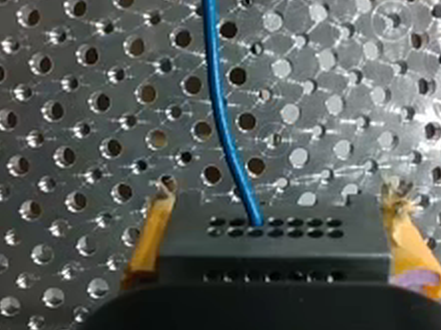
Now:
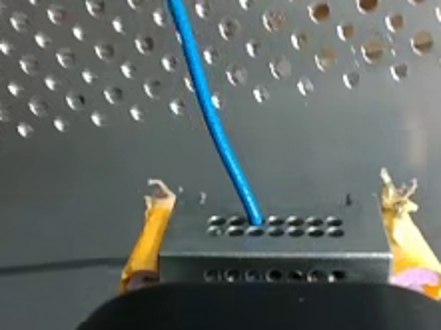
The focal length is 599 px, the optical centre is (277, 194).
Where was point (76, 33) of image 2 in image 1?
out of view
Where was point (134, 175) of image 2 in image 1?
out of view
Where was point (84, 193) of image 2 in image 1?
out of view
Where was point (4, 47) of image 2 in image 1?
out of view
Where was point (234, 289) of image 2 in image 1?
on the gripper
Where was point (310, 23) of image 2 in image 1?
out of view
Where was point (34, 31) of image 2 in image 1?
out of view
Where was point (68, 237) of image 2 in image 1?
out of view
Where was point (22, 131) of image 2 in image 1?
out of view
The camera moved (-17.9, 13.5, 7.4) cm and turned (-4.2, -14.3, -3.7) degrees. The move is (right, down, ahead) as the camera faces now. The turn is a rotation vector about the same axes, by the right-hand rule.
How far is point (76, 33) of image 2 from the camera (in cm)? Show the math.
Match in image 1: out of view, so can't triangulate
Depth ≈ 30.4 cm
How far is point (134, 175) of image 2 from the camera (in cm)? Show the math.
Match in image 1: out of view, so can't triangulate
Depth ≈ 31.1 cm
